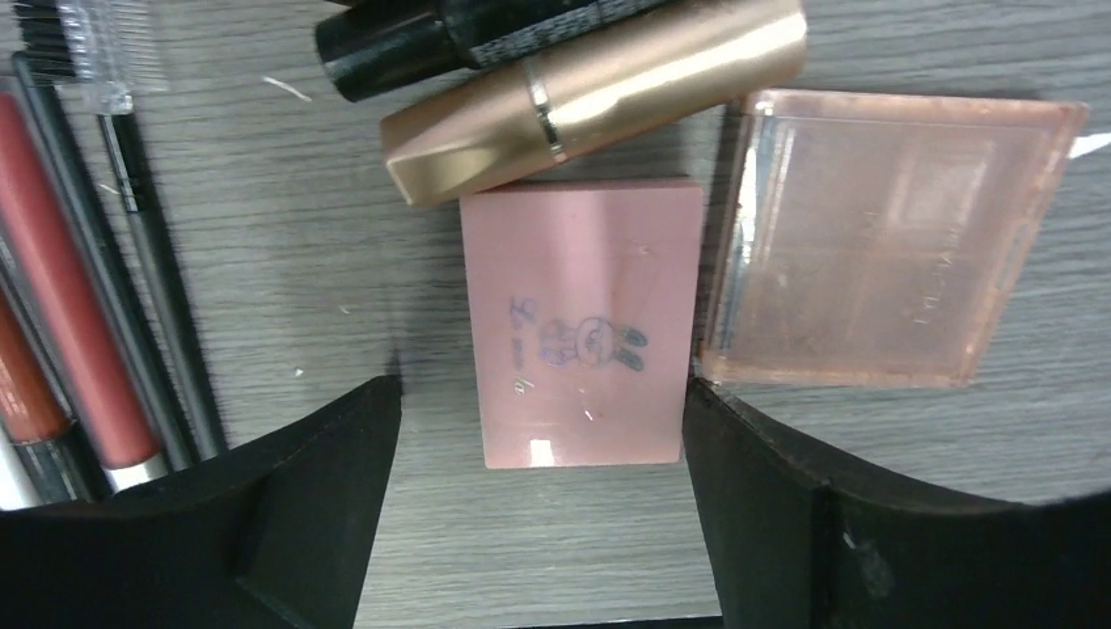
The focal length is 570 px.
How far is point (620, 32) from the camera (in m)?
0.10
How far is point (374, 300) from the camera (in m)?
0.14
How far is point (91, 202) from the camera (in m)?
0.12
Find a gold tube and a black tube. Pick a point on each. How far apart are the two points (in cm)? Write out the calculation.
Gold tube: pixel (596, 100), depth ≈ 10.2 cm
Black tube: pixel (459, 34), depth ≈ 9.8 cm
Offset across the image ≈ 2.6 cm
Depth offset = 10.2 − 9.8 = 0.4 cm
Distance = √(offset across the image² + depth offset²) = √(2.6² + 0.4²) = 2.6 cm
